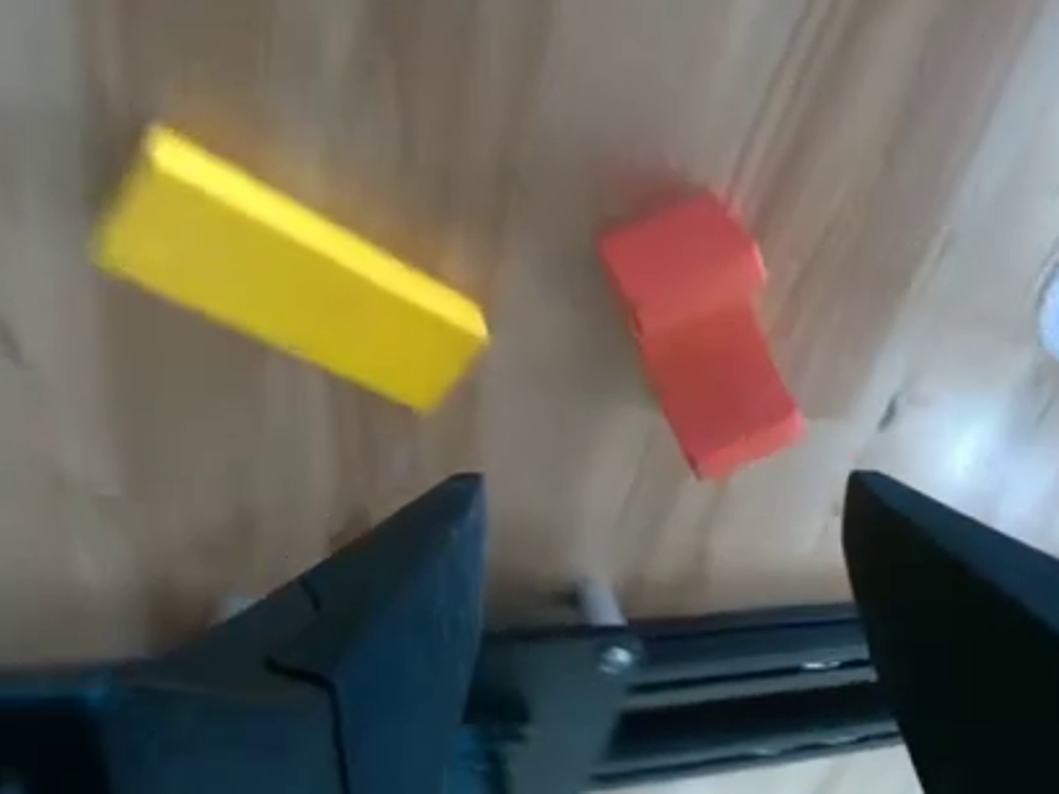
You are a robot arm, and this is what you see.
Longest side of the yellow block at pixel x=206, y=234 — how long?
approximately 0.076 m
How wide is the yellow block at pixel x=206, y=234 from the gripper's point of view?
approximately 0.028 m
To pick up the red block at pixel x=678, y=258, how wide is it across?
approximately 0.028 m
